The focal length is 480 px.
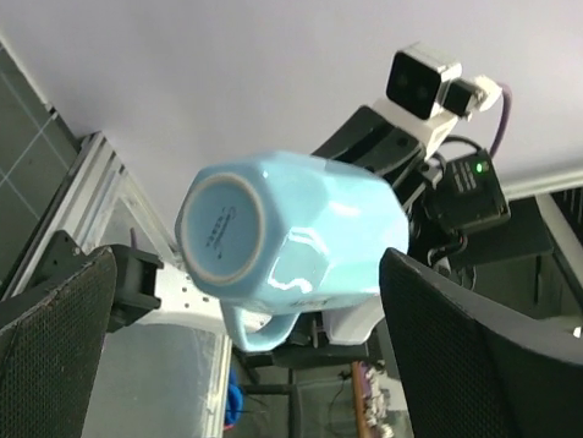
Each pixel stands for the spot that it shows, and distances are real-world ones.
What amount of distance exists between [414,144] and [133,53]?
1.592 ft

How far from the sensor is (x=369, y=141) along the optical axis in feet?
1.093

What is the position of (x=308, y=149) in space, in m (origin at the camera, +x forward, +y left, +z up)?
(0.779, -0.027, 0.112)

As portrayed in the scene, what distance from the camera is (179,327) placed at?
887 mm

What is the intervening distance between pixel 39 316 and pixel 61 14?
0.642 m

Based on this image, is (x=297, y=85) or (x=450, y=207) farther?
(x=297, y=85)

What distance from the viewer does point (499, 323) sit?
3.57 inches

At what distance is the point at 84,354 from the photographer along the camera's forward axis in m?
0.118

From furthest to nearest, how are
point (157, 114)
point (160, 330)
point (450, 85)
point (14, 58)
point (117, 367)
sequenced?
point (160, 330) → point (157, 114) → point (117, 367) → point (14, 58) → point (450, 85)

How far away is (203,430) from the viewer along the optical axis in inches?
35.47

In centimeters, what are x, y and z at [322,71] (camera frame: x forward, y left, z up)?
(67.9, -4.3, 21.0)

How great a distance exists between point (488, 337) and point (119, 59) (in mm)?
682

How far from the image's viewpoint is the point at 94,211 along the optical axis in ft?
2.277

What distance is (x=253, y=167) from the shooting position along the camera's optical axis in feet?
0.660

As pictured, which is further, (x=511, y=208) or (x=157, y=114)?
(x=511, y=208)

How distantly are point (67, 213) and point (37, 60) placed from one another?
21.7cm

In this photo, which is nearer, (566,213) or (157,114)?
(157,114)

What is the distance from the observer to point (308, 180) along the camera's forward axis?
0.212 metres

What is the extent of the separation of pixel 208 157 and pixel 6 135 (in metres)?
0.316

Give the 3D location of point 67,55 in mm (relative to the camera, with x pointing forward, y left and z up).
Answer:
(647, 317, 232)

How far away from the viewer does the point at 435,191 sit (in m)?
0.383

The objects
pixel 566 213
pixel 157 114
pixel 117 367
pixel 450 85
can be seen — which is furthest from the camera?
pixel 566 213
